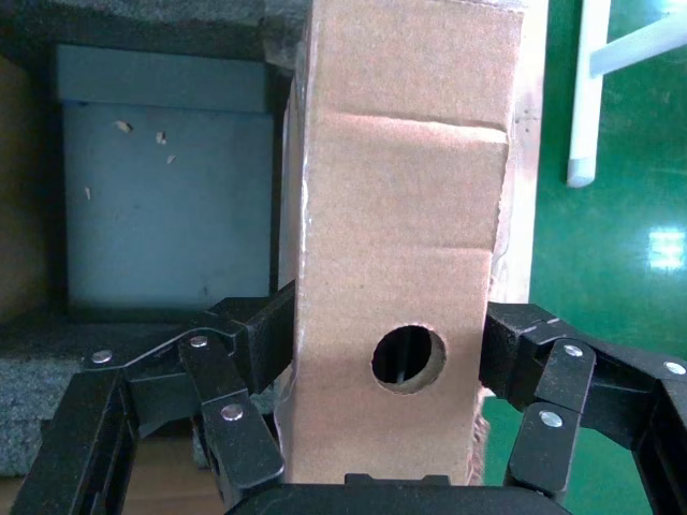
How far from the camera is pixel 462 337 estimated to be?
0.422ft

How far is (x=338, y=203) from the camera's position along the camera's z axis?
0.119 meters

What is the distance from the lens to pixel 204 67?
0.358 m

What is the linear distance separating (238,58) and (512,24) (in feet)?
0.931

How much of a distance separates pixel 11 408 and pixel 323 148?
0.950 ft

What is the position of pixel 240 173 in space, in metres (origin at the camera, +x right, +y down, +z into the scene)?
(-0.086, -0.070, 0.393)

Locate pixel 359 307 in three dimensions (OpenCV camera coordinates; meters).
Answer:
(0.004, 0.013, 0.124)

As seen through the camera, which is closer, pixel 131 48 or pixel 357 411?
pixel 357 411

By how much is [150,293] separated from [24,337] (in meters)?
0.095

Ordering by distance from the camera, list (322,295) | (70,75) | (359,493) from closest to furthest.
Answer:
(359,493) < (322,295) < (70,75)

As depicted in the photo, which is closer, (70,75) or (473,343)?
(473,343)

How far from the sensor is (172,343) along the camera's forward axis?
0.364ft

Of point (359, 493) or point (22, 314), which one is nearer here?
point (359, 493)

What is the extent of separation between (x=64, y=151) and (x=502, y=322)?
1.241ft

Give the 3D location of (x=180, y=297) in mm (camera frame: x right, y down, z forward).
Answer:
(-139, 35, 401)

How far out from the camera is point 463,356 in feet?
0.425

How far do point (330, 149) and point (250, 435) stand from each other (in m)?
0.069

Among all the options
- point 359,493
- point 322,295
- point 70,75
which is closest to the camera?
point 359,493

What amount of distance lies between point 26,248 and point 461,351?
371 mm

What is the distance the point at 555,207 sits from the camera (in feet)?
2.050

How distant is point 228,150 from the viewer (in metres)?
0.389

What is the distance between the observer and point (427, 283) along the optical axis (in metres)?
0.125

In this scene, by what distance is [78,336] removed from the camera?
0.346 metres
